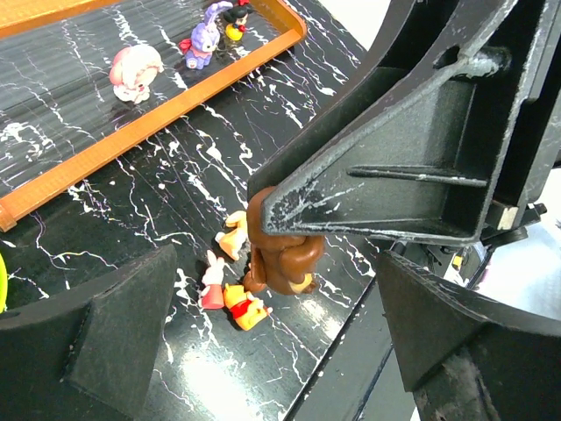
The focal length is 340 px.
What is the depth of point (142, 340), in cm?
11.2
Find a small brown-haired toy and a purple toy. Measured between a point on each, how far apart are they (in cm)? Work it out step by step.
Small brown-haired toy: at (283, 259), depth ≈ 12.9 cm
Purple toy: at (197, 48), depth ≈ 40.3 cm
Offset across the image ≈ 23.6 cm
Depth offset = 40.3 − 12.9 = 27.4 cm
Straight-line distance = √(offset across the image² + depth offset²) = √(23.6² + 27.4²) = 36.2 cm
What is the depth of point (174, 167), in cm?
38.7
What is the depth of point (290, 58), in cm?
55.1
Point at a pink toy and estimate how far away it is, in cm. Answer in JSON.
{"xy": [137, 65], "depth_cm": 33.0}
